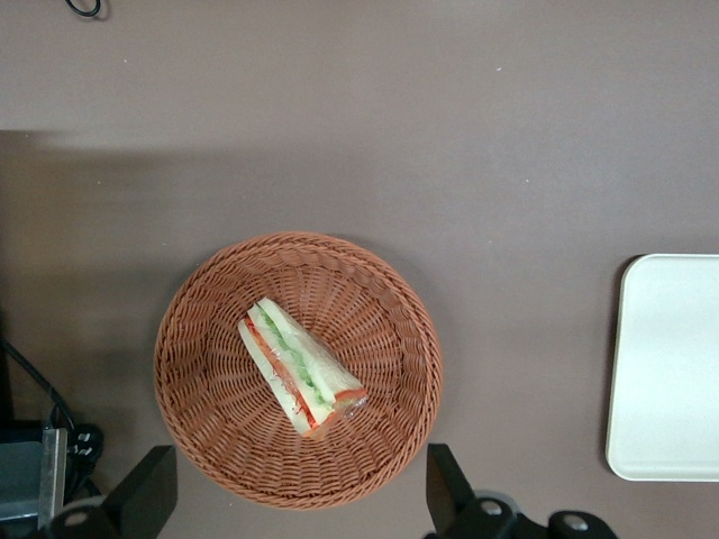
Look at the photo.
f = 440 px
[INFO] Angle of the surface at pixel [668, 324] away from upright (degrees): 90
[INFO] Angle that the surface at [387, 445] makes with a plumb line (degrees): 51
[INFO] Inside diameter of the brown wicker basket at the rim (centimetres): 27
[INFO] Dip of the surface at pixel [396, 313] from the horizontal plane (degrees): 62
